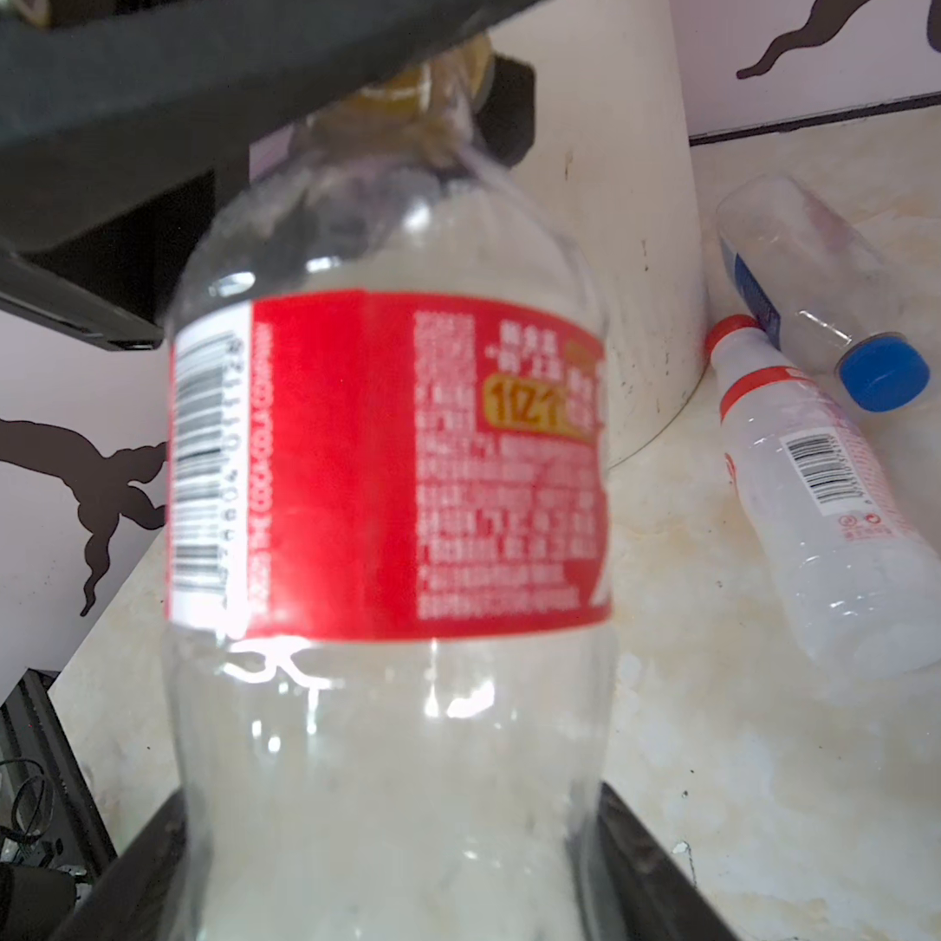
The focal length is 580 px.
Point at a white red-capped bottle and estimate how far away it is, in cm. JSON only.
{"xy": [878, 613], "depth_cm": 21.5}
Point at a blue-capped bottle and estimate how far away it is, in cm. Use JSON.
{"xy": [808, 274], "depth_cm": 31.1}
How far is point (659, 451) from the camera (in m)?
0.366
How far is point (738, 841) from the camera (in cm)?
24.8
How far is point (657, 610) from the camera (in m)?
0.317
